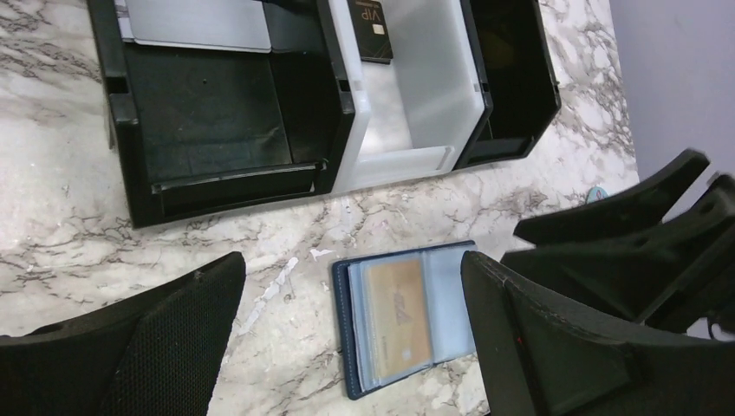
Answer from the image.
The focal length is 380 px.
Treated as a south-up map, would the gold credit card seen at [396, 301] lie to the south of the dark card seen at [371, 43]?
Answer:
no
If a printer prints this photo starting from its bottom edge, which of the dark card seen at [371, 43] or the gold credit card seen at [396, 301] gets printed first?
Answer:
the gold credit card
